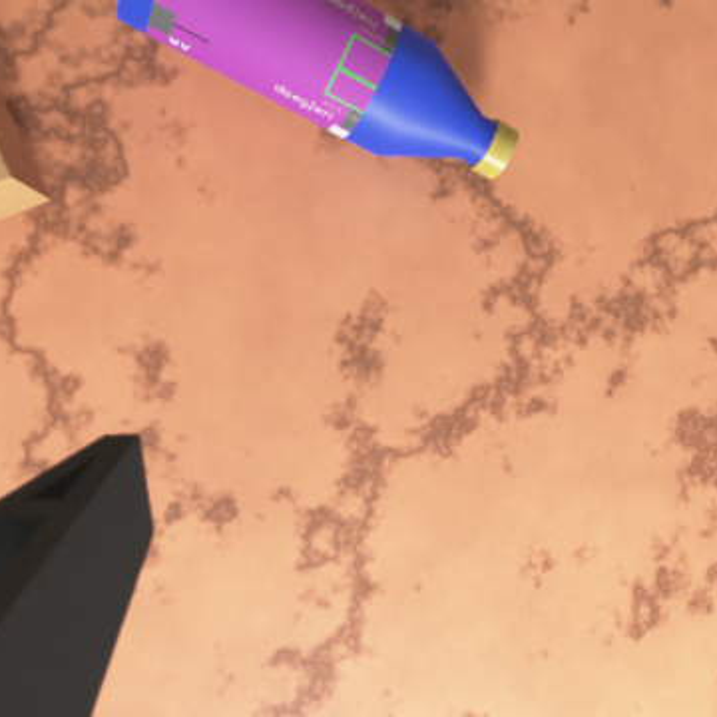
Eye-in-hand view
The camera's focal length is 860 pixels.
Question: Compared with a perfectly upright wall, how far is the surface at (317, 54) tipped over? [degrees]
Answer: 71°

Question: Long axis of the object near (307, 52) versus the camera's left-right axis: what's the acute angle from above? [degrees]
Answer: 25°

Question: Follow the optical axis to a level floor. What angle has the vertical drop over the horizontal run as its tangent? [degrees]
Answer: 75°

